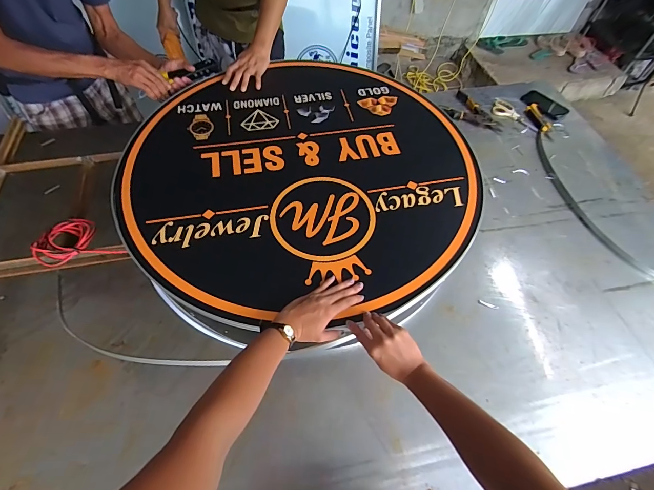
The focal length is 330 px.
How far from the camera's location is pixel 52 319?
0.756 metres

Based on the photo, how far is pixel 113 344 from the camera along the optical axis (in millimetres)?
740

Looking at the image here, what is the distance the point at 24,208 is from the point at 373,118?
102.6 cm

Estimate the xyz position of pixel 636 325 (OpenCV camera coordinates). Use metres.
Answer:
(0.779, 0.203, 0.834)

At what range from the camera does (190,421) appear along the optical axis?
350mm

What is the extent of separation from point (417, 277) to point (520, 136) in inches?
34.74

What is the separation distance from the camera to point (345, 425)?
0.675 m

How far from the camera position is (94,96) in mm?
1199

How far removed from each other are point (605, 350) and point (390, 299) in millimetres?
579

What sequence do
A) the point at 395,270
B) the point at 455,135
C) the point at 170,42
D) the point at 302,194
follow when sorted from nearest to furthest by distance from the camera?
the point at 395,270, the point at 302,194, the point at 455,135, the point at 170,42

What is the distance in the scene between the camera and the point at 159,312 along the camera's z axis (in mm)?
794

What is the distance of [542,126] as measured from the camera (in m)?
1.256

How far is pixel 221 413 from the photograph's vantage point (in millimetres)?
355

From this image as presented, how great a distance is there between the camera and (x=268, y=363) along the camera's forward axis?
472 millimetres

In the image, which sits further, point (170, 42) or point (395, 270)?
point (170, 42)

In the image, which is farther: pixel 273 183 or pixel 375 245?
pixel 273 183

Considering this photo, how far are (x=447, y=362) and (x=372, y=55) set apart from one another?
185.4 centimetres

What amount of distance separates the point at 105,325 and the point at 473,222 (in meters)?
0.882

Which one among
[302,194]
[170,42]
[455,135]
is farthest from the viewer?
[170,42]

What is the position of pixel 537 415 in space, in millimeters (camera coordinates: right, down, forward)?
(455, 369, 716)

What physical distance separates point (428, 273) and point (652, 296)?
0.700 meters

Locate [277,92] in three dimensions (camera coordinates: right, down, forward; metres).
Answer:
(-0.151, -0.461, 1.004)

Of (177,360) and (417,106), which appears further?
(417,106)
